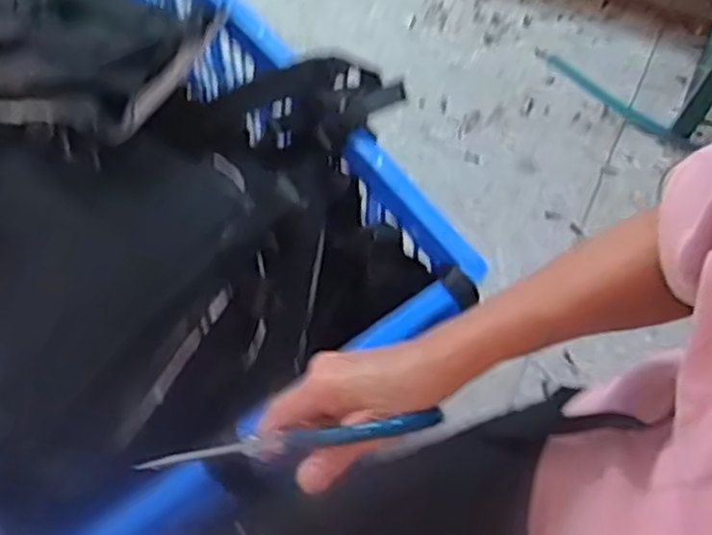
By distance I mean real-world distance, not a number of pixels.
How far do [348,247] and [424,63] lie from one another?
74.4 centimetres

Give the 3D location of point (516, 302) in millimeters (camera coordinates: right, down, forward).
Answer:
(100, 22, 458)

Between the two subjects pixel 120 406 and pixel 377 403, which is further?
pixel 120 406

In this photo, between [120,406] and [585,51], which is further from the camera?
[585,51]

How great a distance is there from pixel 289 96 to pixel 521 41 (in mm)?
776

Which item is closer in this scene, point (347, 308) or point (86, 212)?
point (86, 212)

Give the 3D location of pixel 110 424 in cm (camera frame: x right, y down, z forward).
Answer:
(-24.3, 15.5, 72.7)

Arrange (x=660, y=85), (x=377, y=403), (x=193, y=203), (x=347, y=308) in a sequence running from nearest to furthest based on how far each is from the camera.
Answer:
(x=377, y=403) < (x=193, y=203) < (x=347, y=308) < (x=660, y=85)

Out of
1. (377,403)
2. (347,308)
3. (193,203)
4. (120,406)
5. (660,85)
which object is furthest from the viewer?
(660,85)

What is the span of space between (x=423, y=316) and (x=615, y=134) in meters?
0.810

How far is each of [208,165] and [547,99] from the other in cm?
80.6

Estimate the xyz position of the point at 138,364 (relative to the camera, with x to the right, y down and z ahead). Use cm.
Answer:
(-22.2, 9.9, 75.0)

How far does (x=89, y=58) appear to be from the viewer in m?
0.836

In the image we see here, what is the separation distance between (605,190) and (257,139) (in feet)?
2.361

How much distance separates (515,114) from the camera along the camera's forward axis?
4.594 ft

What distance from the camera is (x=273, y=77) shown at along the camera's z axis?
0.860 m

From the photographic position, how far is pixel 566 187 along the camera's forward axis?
1321mm

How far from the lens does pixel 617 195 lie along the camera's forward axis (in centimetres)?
131.8

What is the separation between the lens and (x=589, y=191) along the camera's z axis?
131.4 centimetres

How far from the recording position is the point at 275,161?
86.1cm

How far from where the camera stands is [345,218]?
876mm

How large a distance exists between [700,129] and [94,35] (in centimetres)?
103.5

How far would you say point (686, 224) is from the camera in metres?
0.379
